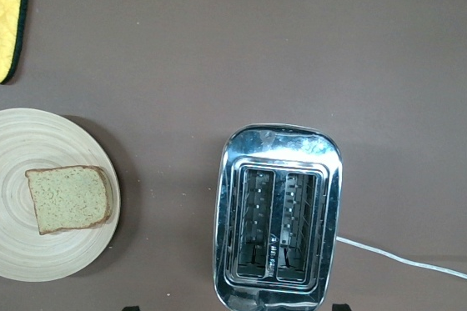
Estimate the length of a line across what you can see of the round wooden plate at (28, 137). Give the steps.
Actual size ≈ 29.4 cm
Edge pixels: (54, 114), (54, 278)
Apparent size = 278 - 114 = 164 px
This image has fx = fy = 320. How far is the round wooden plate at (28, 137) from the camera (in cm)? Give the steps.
Depth = focal length · actual size / apparent size = 320 · 29.4 / 164 = 57.4 cm
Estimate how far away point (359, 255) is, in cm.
58.4
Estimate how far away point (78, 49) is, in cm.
56.2
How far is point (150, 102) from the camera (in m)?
0.57
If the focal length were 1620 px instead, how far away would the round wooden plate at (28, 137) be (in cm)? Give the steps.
Depth = focal length · actual size / apparent size = 1620 · 29.4 / 164 = 290.4 cm
